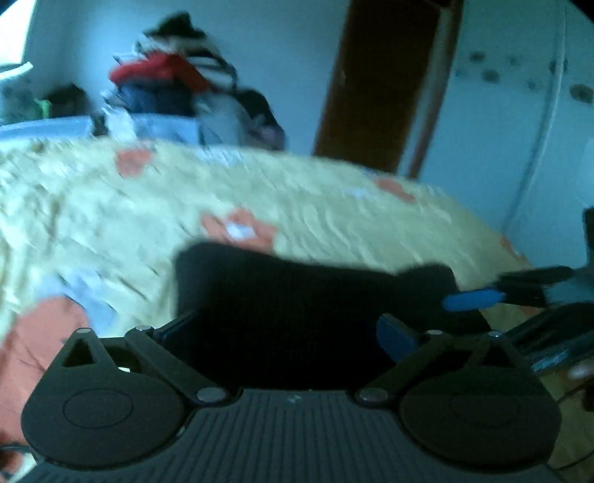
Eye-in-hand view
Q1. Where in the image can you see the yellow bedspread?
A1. (334, 207)

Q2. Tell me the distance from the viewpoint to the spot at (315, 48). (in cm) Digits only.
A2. 199.4

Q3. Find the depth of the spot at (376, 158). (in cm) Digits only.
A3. 255.0

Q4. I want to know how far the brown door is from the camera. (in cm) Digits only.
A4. 215.4

